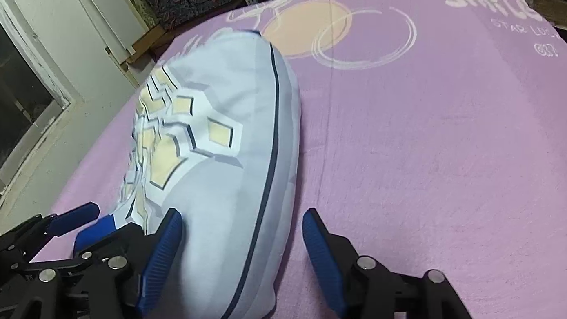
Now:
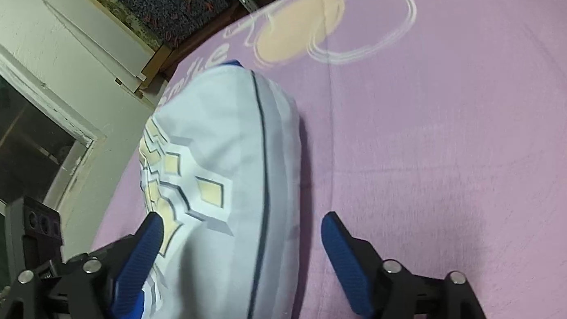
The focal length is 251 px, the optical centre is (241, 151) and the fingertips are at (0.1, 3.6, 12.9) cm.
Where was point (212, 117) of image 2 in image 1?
[230, 69]
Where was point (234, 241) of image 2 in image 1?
[243, 173]
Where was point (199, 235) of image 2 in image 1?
[204, 169]
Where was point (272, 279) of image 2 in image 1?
[275, 214]
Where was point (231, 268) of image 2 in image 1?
[238, 196]
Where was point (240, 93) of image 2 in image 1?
[258, 55]
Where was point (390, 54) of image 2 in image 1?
[387, 66]
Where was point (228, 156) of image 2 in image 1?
[242, 104]
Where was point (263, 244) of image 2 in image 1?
[270, 180]
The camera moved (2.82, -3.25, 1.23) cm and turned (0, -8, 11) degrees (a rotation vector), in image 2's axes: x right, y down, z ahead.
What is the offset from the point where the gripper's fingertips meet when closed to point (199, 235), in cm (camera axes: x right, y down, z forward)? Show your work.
In image 1: (204, 169)
Lens distortion: too large to triangulate
Estimated depth ≈ 14.3 cm
Right of the camera ≈ -2.5 cm
Down from the camera ≈ 5.1 cm
Offset = (right, down, depth) − fingertips = (-2.5, 5.1, 14.3) − (0.1, 3.6, 12.9) = (-2.6, 1.5, 1.4) cm
If I closed now, would that point be between the fingertips? maybe
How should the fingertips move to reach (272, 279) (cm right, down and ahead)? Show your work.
In image 1: (275, 214)
Lens distortion: too large to triangulate
Estimated depth ≈ 12.5 cm
Right of the camera ≈ 1.7 cm
Down from the camera ≈ 7.1 cm
Offset = (right, down, depth) − fingertips = (1.7, 7.1, 12.5) − (0.1, 3.6, 12.9) = (1.6, 3.5, -0.4) cm
If I closed now, would that point be between the fingertips? no
